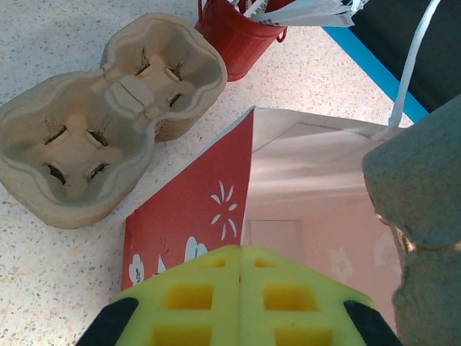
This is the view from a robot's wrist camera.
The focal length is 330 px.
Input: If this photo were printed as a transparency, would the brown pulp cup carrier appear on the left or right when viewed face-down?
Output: Right.
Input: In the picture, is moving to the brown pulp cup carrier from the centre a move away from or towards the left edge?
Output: Towards.
